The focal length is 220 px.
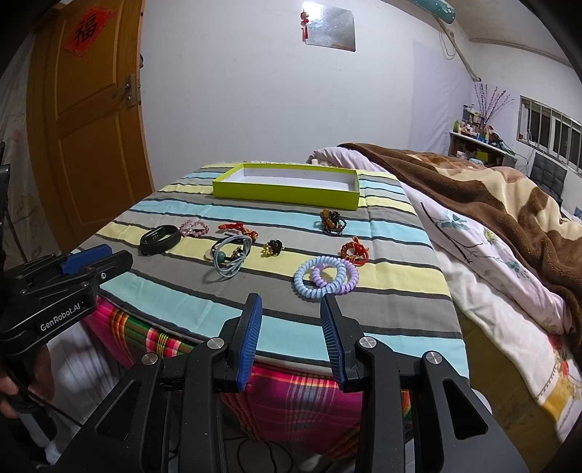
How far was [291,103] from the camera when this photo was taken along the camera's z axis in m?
1.28

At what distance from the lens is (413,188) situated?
63.7 centimetres

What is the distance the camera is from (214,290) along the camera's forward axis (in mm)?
219

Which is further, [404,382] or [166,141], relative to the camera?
[166,141]

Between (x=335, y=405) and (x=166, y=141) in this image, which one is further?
(x=166, y=141)

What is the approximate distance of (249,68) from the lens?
1.07 metres

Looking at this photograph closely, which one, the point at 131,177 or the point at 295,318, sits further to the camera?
the point at 131,177

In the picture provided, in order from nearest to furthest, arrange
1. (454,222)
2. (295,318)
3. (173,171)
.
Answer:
(295,318)
(454,222)
(173,171)

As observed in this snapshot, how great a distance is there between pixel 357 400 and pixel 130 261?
0.21 m

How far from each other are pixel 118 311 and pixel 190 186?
1.252 ft

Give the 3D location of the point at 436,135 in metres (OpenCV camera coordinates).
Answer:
(1.479, -1.091, 1.693)

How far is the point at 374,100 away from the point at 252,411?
1893 mm

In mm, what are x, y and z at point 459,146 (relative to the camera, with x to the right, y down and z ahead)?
(1844, -1065, 1733)

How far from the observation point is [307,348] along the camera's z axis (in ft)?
0.54

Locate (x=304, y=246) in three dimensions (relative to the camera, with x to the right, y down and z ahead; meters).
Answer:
(0.020, 0.002, 0.290)

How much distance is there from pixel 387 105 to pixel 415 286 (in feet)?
5.93

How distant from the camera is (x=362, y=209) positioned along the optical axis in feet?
1.24

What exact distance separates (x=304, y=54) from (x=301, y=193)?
1382 millimetres

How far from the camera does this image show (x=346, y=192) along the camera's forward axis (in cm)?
35.9

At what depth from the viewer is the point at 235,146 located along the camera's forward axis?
4.433ft

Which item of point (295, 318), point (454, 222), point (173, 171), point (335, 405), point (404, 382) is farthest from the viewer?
point (173, 171)

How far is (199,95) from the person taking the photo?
1090 millimetres

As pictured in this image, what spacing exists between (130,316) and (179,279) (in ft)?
0.24
